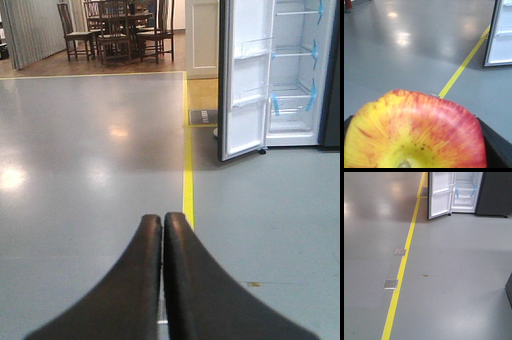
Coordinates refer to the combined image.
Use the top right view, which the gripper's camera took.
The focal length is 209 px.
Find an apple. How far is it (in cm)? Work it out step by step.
Position in the image: (420, 124)
Edge pixels: (345, 138), (483, 138)
Size in the image = 483 - 345 = 138 px
Physical size: about 6.0 cm
Depth = focal length * physical size / size in the image = 209 * 6.0 / 138 = 9.1 cm
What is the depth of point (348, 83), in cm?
205.5
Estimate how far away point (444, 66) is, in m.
2.26
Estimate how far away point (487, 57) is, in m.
2.09
